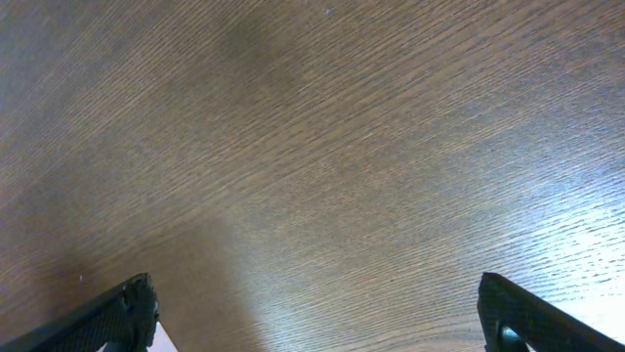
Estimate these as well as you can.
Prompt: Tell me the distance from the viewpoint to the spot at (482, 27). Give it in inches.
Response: Somewhere near 6.9 inches.

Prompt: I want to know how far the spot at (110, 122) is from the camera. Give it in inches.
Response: 9.9 inches, roughly.

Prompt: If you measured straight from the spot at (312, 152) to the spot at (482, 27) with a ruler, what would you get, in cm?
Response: I'd say 12.3 centimeters.

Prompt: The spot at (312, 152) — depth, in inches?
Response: The camera is 8.6 inches from the spot at (312, 152).

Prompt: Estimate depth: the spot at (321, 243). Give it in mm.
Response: 235 millimeters, roughly.

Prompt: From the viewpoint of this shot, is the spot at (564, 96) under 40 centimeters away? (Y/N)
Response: Y

